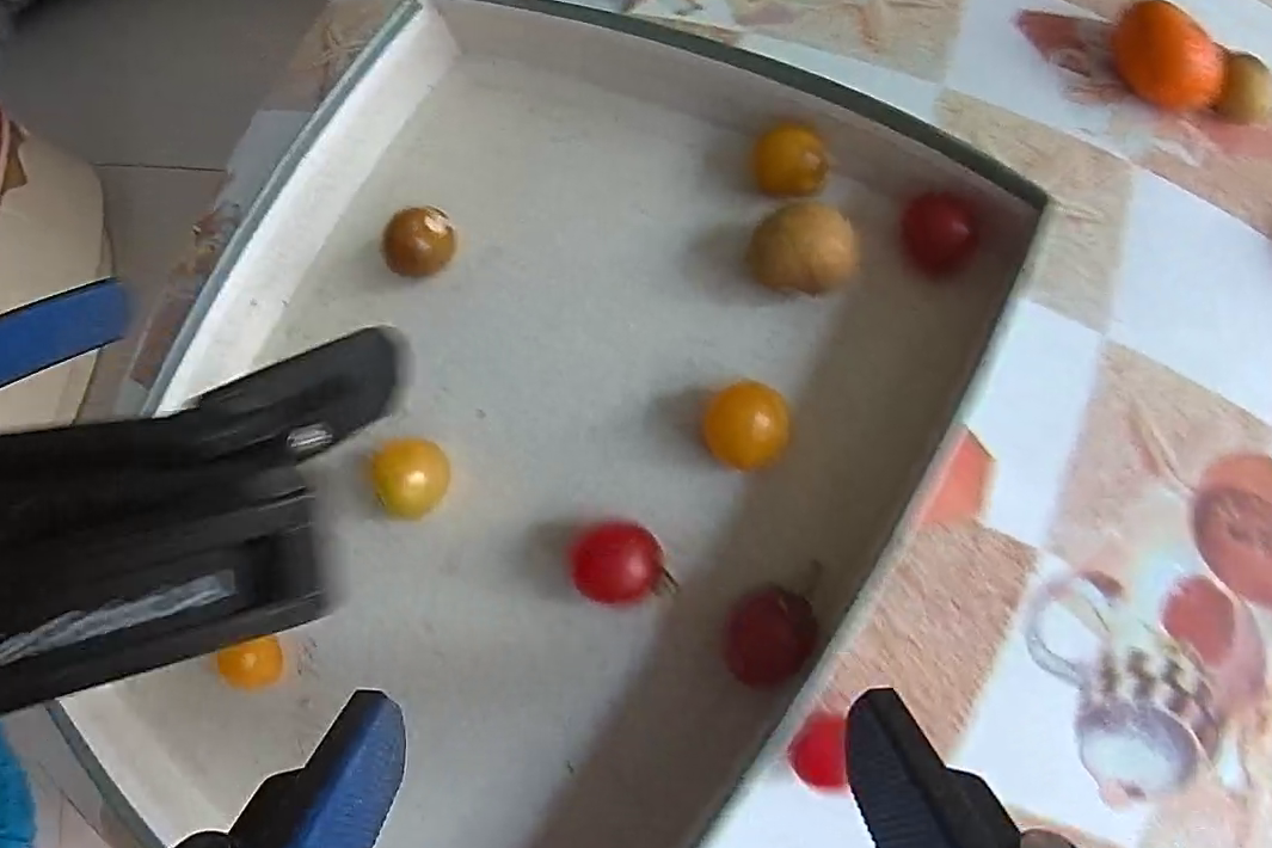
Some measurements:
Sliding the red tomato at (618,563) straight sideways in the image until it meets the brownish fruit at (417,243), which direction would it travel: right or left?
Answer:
left
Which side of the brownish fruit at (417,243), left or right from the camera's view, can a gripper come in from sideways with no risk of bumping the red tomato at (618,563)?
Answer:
left
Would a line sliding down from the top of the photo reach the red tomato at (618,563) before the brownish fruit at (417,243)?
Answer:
no
